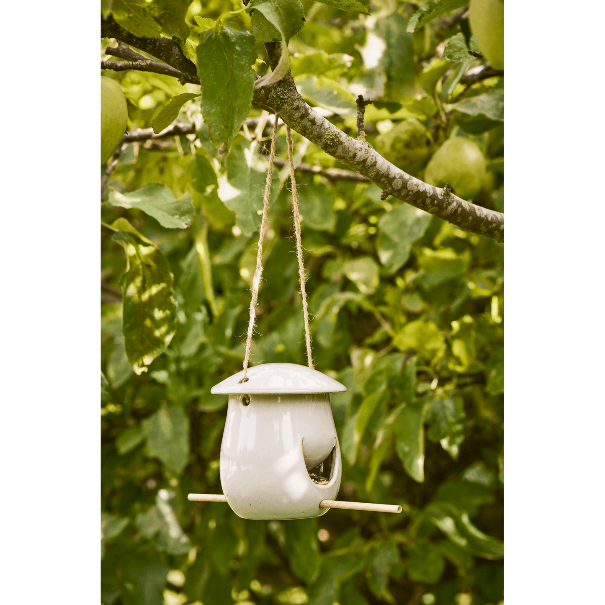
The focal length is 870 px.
Range to the wooden perch stick at (x=321, y=504)?
772 mm
I'd like the distance from the camera to the twine hanging rope at (x=259, y=253).
750 mm
How far is pixel (x=232, y=448) from me, looking through this camera?
783 mm
Length of the straight line joining the wooden perch stick at (x=321, y=504) and the twine hanging rope at (x=259, y=253)?
230 mm
Depth of the ceramic bird feeder at (x=281, y=445) from the viewer?
763 mm
